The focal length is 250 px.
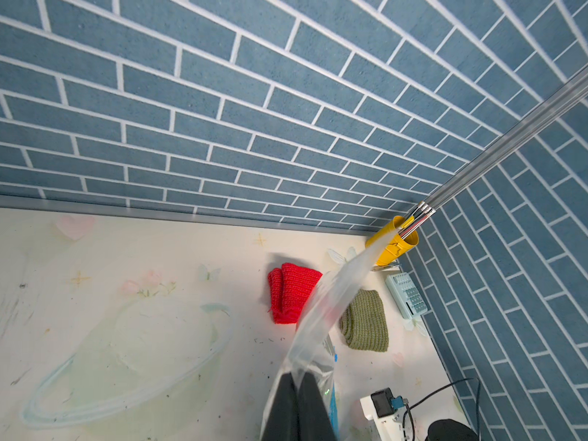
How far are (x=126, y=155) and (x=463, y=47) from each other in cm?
54.7

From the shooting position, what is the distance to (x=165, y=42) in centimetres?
30.0

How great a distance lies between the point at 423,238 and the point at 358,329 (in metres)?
0.39

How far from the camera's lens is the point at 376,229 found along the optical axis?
0.82 metres

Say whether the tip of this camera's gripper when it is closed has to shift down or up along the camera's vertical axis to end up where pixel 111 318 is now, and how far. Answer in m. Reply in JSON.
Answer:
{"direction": "down", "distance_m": 0.084}

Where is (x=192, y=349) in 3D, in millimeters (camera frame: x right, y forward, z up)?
(-165, 394, -197)

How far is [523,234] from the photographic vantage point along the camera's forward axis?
0.55 metres

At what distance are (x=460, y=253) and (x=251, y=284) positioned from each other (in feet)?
1.85

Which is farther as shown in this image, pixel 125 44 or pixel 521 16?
pixel 521 16

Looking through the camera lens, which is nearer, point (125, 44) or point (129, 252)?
point (125, 44)

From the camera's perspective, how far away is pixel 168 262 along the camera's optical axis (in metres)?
0.45

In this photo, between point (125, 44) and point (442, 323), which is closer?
point (125, 44)

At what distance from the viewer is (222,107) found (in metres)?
0.38

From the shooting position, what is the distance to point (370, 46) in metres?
0.35

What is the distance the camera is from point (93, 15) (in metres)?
0.27

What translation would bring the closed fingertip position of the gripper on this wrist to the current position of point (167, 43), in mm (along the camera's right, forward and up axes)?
(-149, 210, 248)

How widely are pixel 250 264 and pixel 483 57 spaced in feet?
1.76

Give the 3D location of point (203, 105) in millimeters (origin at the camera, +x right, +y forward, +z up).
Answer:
(-131, 367, 154)

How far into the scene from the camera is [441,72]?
0.41 metres

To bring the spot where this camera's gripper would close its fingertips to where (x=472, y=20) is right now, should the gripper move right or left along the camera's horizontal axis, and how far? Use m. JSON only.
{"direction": "right", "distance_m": 0.249}

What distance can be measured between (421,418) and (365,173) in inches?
20.76

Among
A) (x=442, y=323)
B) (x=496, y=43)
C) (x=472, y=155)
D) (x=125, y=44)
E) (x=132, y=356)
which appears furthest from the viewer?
(x=442, y=323)

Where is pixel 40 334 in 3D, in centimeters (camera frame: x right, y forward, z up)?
(-33.9, 32.6, -14.3)

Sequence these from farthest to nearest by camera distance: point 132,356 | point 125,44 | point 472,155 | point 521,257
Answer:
point 472,155 > point 521,257 > point 132,356 > point 125,44

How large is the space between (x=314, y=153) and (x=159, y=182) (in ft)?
0.96

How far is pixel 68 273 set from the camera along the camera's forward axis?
377 millimetres

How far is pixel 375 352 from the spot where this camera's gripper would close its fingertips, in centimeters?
55.3
